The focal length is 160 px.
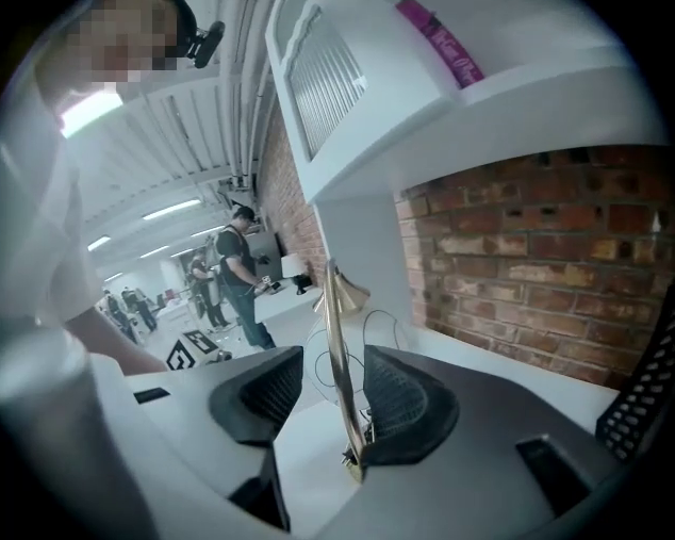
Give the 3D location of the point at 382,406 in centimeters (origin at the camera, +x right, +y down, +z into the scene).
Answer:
(2.8, 8.2, 7.8)

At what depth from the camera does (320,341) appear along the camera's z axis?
16.5 cm

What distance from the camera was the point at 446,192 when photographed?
1.135ft

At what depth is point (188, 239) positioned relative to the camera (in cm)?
318.1

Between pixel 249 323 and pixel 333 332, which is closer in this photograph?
pixel 333 332

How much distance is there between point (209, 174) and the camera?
2152mm

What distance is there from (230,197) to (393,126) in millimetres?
3935

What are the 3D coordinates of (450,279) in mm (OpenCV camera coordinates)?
(337, 29, 420)

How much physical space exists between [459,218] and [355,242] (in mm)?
281

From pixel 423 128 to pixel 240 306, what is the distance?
200.4 cm

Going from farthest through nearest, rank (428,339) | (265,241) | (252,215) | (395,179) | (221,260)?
(265,241)
(252,215)
(221,260)
(428,339)
(395,179)

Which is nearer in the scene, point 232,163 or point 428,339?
point 428,339

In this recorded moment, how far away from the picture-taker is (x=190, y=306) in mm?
2571

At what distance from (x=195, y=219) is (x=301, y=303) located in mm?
3988

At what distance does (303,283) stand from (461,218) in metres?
1.38

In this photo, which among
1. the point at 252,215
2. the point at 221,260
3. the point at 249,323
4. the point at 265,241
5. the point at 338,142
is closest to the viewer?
the point at 338,142

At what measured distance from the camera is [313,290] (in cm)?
148.7

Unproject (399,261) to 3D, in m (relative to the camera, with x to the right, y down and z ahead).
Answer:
(0.185, -0.025, 0.457)

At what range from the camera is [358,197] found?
0.37m

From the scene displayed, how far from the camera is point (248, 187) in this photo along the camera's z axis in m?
2.73

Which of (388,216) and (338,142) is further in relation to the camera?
(388,216)

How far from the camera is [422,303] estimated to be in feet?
1.78

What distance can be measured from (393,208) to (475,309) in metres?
0.38
